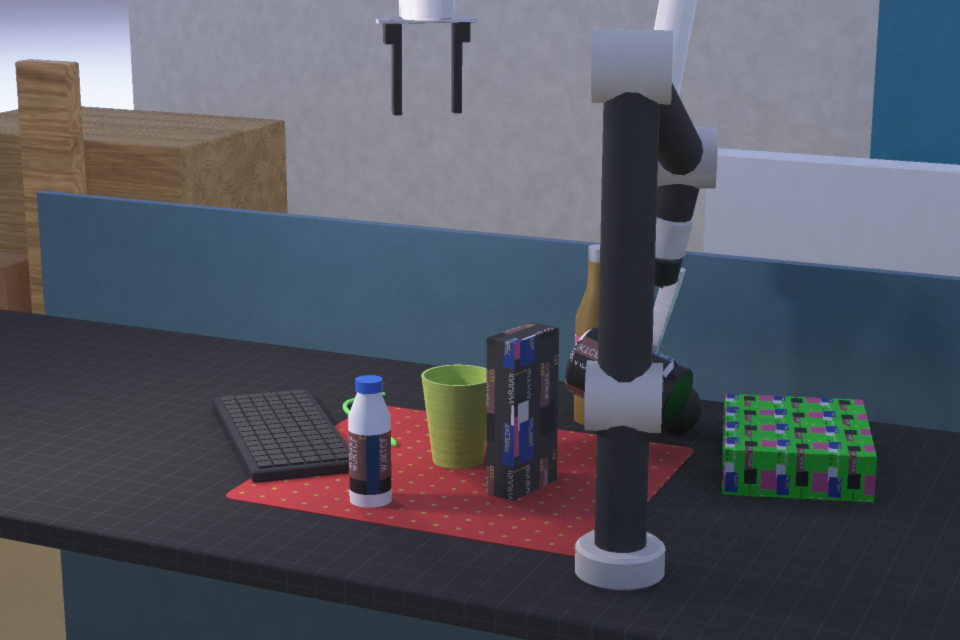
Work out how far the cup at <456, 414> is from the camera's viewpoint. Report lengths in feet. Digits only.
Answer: 6.6
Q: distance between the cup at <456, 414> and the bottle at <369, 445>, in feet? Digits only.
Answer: 0.5
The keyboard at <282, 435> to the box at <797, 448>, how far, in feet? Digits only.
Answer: 2.1
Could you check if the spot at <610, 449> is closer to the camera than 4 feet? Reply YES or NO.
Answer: NO
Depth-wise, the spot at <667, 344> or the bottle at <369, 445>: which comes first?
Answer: bottle at <369, 445>
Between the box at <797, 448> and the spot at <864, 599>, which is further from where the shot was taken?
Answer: box at <797, 448>
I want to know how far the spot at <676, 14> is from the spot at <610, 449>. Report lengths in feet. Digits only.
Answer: 2.3
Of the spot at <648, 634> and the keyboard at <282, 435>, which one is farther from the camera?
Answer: keyboard at <282, 435>
